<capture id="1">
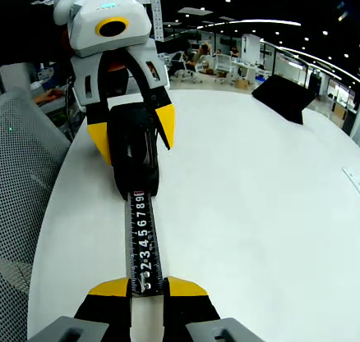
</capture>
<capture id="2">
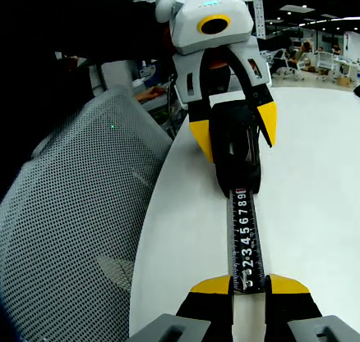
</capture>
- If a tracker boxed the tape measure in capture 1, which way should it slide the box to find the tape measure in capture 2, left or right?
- Right.
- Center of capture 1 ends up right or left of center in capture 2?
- Right.
